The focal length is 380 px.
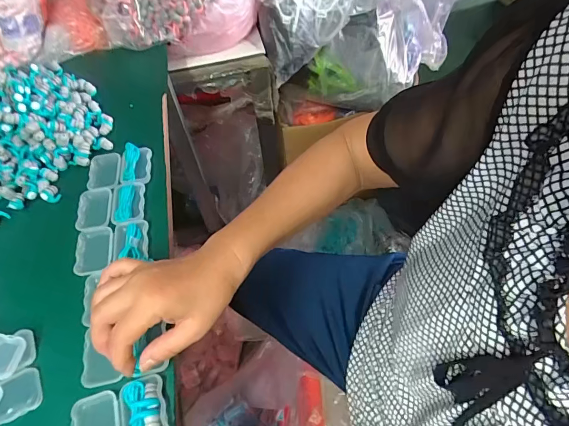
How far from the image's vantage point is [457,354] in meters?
0.28

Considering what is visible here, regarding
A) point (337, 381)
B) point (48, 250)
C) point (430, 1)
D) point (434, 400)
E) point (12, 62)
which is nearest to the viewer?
point (434, 400)

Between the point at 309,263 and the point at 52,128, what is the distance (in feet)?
1.26

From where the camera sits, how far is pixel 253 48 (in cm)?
76.6

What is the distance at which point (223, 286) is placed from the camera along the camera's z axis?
0.32 metres

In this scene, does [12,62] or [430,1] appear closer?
[12,62]

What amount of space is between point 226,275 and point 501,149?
0.743 feet

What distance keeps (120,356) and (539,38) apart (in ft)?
1.17

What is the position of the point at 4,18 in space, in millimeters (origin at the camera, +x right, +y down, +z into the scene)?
(-438, -305, 583)

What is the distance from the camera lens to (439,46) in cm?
108.1

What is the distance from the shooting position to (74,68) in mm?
645

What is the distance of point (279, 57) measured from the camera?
2.565ft

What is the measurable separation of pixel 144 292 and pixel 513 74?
0.30m

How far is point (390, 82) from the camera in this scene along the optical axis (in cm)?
88.8

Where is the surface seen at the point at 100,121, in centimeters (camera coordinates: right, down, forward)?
(-25.9, -12.9, 52.6)

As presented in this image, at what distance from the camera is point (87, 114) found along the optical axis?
0.52m

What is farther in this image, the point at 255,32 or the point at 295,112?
the point at 295,112

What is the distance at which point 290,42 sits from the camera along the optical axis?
77.7cm

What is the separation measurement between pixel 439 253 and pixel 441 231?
0.02 metres

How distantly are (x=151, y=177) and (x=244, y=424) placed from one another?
64.9 cm

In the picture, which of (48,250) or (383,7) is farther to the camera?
(383,7)

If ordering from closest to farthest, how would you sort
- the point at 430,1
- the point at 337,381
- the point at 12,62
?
the point at 337,381
the point at 12,62
the point at 430,1

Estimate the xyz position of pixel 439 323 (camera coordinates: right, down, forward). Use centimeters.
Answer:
(12.3, 8.7, 30.0)
